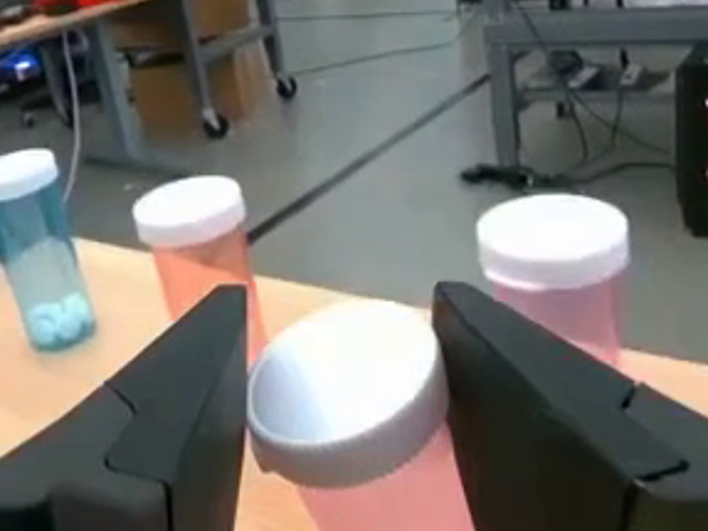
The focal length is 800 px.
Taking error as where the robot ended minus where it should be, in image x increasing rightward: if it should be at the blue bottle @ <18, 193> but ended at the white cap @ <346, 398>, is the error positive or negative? Positive.
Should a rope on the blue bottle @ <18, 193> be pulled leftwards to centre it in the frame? No.
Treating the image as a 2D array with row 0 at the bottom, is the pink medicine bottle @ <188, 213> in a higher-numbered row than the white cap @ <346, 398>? Yes.
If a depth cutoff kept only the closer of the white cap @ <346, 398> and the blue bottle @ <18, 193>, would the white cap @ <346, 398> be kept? Yes.
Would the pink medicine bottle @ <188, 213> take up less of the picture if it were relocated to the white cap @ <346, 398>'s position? No.
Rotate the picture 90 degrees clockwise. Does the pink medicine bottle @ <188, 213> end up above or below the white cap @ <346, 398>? Above.
